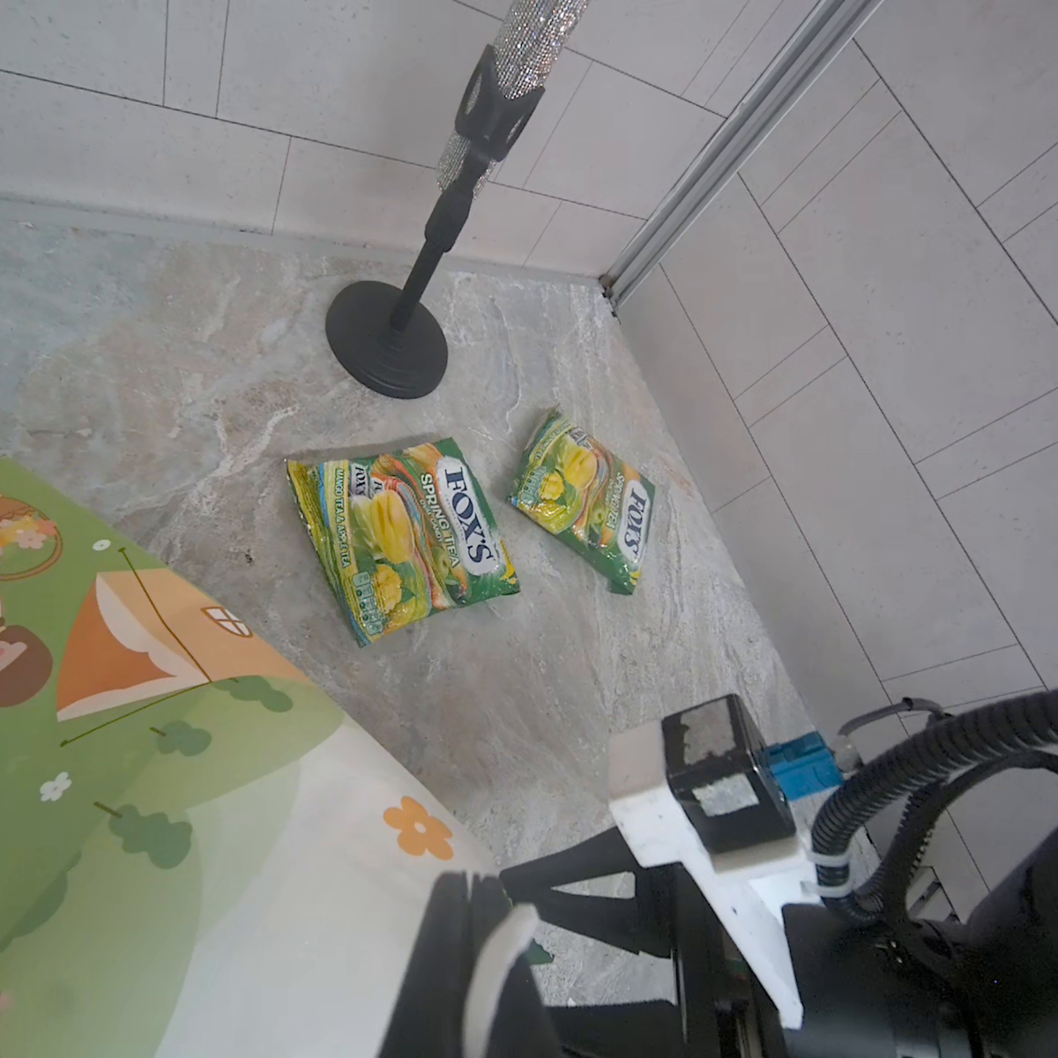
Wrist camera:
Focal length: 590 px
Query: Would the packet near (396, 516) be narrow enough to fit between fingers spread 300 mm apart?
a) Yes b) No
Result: a
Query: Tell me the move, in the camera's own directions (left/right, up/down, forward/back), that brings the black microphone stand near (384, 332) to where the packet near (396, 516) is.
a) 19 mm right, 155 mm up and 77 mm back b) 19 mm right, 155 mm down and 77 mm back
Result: b
